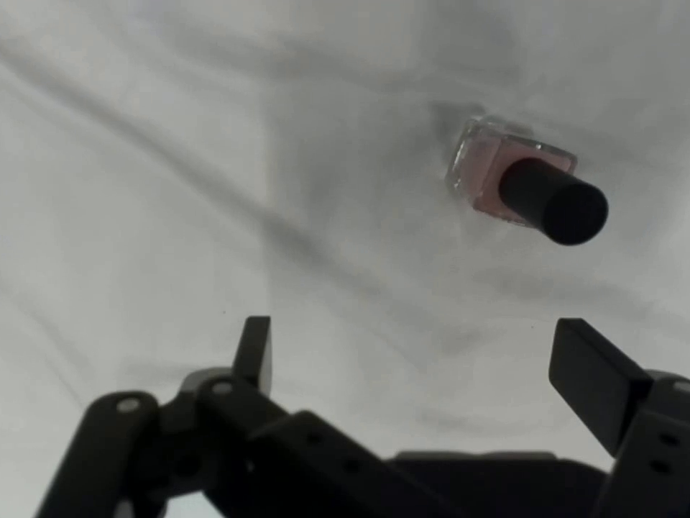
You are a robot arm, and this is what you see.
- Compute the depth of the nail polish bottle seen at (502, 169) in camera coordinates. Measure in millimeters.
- 178 mm
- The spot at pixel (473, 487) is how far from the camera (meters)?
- 0.090 m
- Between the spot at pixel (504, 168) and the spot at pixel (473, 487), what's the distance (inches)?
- 4.5 in
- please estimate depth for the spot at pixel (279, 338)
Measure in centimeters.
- 24.6 cm
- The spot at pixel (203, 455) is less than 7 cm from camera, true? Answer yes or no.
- No
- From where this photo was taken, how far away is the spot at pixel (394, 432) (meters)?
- 0.268 m
